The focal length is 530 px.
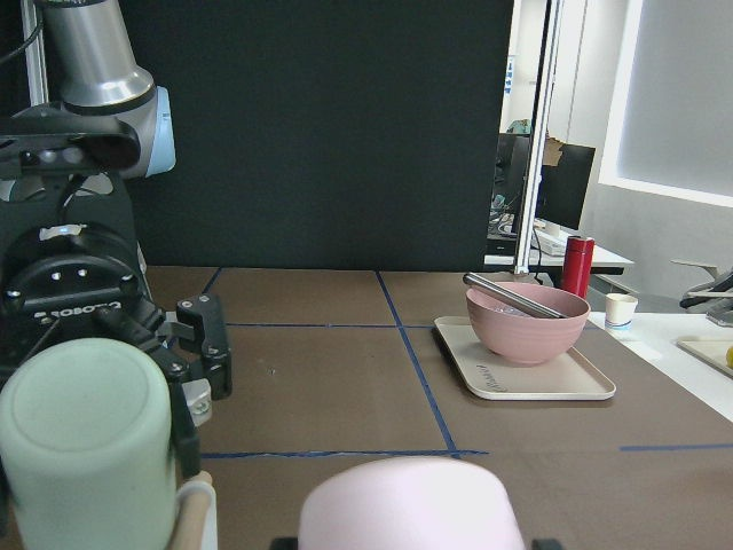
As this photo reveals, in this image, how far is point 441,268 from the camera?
4.596ft

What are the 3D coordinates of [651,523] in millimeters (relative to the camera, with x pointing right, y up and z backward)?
(278, -246, -518)

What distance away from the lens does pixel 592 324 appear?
1.06m

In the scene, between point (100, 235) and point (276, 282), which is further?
point (276, 282)

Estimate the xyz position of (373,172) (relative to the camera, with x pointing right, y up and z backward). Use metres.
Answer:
(0.015, 0.250, -1.313)

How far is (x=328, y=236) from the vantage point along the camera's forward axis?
1.35 metres

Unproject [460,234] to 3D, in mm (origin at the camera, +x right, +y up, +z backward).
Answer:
(243, 102, -1382)

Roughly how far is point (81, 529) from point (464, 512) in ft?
0.49

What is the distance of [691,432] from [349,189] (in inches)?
35.01

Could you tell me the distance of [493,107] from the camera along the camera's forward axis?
1.30m

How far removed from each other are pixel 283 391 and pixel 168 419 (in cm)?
54.0

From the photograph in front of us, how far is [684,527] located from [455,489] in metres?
0.52

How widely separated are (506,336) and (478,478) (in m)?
0.71

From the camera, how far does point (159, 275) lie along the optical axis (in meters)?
1.25

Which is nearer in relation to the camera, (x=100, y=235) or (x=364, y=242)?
(x=100, y=235)

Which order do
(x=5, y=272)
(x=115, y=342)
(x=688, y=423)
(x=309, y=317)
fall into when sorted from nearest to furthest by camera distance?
(x=115, y=342) → (x=5, y=272) → (x=688, y=423) → (x=309, y=317)

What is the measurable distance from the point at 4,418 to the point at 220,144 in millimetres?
1159

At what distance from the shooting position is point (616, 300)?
50.23 inches

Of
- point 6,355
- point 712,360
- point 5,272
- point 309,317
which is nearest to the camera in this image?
point 6,355

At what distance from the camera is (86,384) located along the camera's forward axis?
20.2cm

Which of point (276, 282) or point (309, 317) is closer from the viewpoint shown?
point (309, 317)

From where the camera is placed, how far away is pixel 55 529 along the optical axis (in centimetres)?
19.2

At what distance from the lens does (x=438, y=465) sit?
0.13 m
